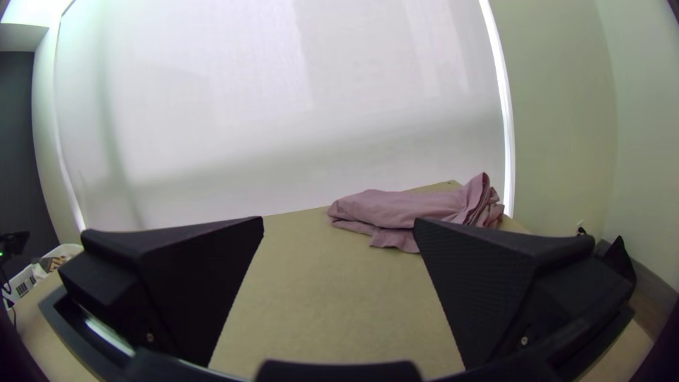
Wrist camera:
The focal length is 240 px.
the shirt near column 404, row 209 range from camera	37.8 cm
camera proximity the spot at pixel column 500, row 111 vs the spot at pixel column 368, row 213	The spot at pixel column 368, row 213
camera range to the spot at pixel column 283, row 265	34.9 cm
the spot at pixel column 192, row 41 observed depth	55.5 cm
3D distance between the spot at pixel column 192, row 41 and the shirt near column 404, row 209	71.5 cm
